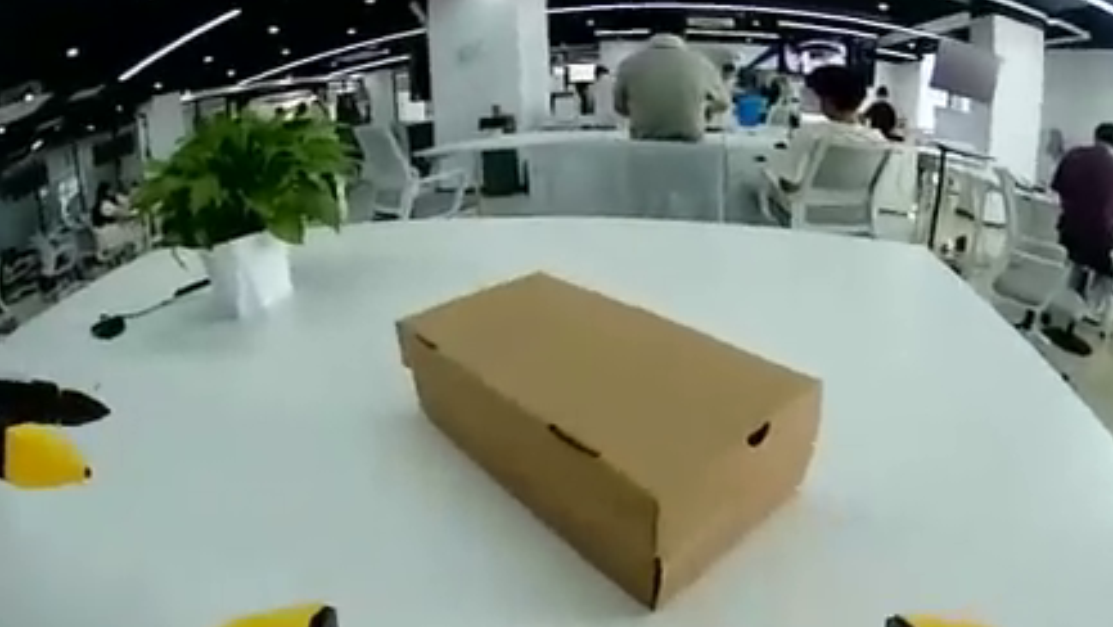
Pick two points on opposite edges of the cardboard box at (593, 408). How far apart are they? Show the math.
Actual size ~ 16.1 cm
Endpoints: (519, 496), (667, 322)
Apparent size = sqrt((667 - 519)**2 + (496 - 322)**2) = 228 px
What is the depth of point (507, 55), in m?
4.70
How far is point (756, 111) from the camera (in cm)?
482.8
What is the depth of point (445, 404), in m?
0.41
